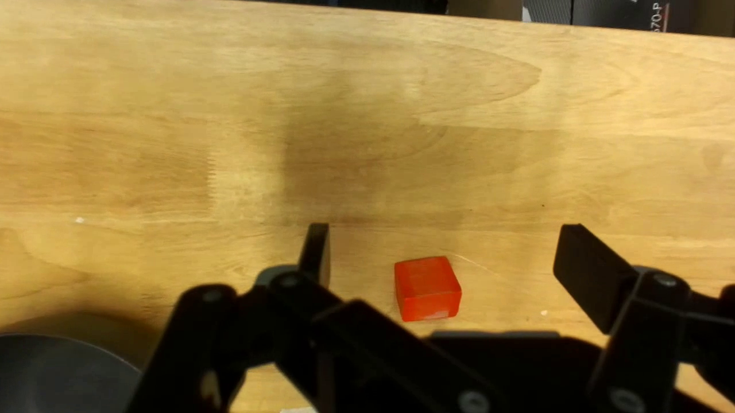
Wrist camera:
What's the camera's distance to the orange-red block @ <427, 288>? Roughly 27.9 centimetres from the viewpoint.
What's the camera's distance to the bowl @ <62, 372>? Roughly 30.2 centimetres from the viewpoint.
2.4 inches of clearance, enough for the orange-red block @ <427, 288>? yes
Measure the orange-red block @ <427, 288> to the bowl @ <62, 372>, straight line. Roughly 26.7 centimetres.
